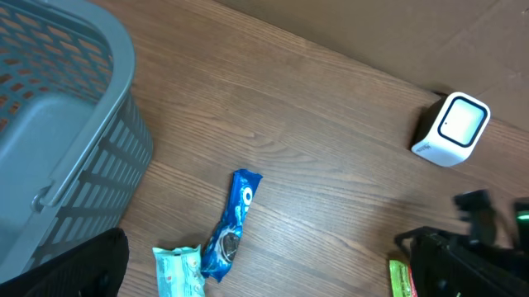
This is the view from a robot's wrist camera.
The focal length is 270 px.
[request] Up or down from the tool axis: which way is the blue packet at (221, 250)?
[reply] You'd move down.
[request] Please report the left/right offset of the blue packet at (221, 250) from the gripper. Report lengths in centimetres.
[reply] It's 7.3 centimetres left.
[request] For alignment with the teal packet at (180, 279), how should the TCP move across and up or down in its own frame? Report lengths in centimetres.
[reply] Shift 13.1 centimetres left and 28.6 centimetres down.
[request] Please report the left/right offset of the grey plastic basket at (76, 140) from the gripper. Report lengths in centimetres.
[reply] It's 15.3 centimetres left.
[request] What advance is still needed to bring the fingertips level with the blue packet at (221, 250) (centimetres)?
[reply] Around 24.3 centimetres forward.
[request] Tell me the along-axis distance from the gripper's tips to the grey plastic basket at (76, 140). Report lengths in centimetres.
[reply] Something like 12.5 centimetres.
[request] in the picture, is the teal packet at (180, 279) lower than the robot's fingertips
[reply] Yes.
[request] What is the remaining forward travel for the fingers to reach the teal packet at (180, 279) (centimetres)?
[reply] It's 20.8 centimetres.
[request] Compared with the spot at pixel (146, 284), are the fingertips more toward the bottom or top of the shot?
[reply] The fingertips are closer to the top edge than the spot at pixel (146, 284).
